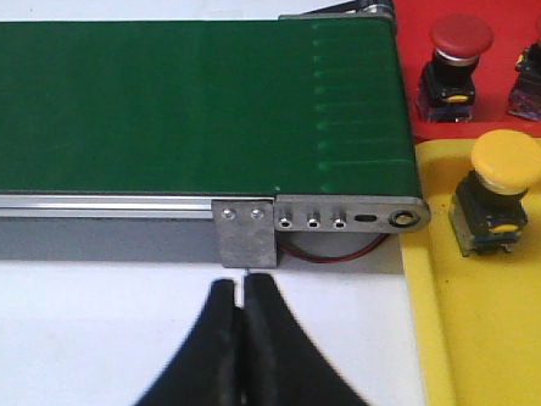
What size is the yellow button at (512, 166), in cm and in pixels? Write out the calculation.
Actual span ≈ 3.5 cm
Endpoints: (489, 133), (528, 187)
Span in the image = √((528 − 489)² + (187 − 133)²) = 67 px
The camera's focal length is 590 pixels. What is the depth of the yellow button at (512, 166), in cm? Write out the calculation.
Distance = focal length × actual span / span in the image = 590 × 3.5 / 67 = 30.8 cm
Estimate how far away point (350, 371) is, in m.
0.323
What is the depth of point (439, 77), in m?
0.397
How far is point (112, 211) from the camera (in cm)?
32.9
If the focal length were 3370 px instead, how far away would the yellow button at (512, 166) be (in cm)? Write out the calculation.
Distance = focal length × actual span / span in the image = 3370 × 3.5 / 67 = 176.0 cm
